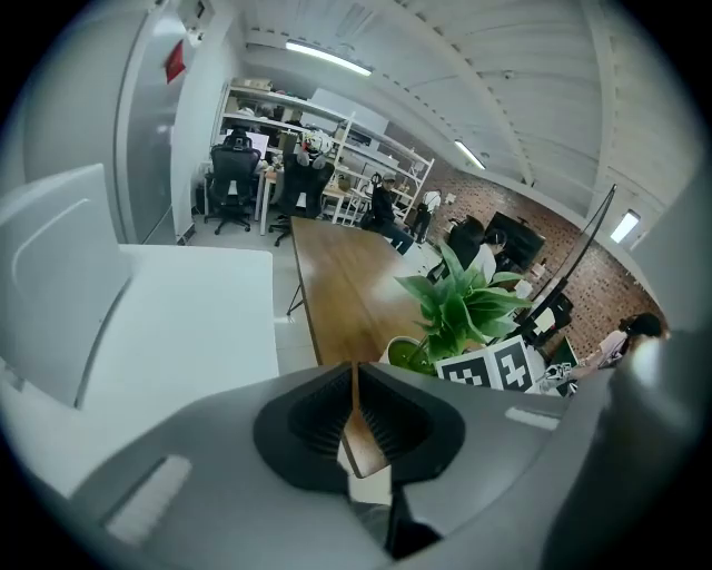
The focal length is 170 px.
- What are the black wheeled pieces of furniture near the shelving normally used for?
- Sitting on
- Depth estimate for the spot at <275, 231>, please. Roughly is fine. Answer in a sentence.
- From the lens, the spot at <275, 231> is about 2.1 metres away.
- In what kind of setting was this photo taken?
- An indoor office or workshop
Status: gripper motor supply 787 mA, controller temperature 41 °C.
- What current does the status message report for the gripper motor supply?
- 787 mA
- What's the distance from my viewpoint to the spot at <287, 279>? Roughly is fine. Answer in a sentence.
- The distance from the camera to the spot at <287, 279> is 1.5 metres.
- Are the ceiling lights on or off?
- On
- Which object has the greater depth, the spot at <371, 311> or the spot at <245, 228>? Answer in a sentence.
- Seen from the camera, of the spot at <371, 311> and the spot at <245, 228> the further one is the spot at <245, 228>.
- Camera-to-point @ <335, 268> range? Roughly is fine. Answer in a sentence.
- The range from the camera to the point @ <335, 268> is 0.6 metres.
